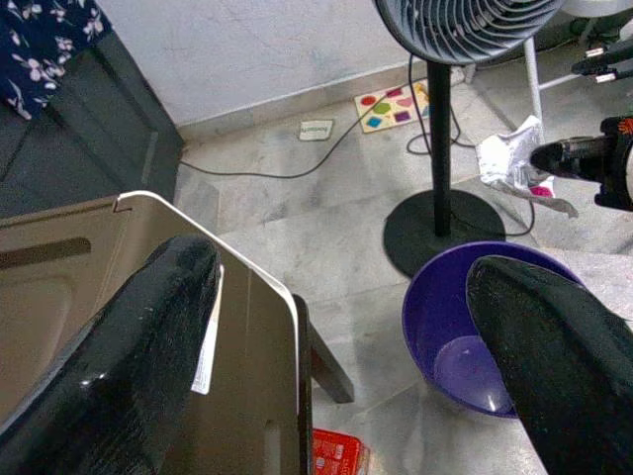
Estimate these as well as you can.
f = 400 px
(1) Identify the one closer to the camera: pixel 19,222 or pixel 406,322.
Solution: Between pixel 19,222 and pixel 406,322, the lens is nearest to pixel 19,222.
(2) Identify the one closer to the camera: pixel 257,186 or pixel 127,163.
Solution: Between pixel 257,186 and pixel 127,163, the lens is nearest to pixel 127,163.
(3) Please estimate how far pixel 440,450 lies from pixel 127,163. Round it.
Solution: Measured point to point, pixel 440,450 and pixel 127,163 are 98 centimeters apart.
(4) Pixel 446,428 — depth? Round it.
Solution: Seen from the camera, pixel 446,428 lies at a depth of 75 centimeters.
(5) distance camera pixel 66,18
Round it.
Solution: Pixel 66,18 sits 84 centimeters from the camera.
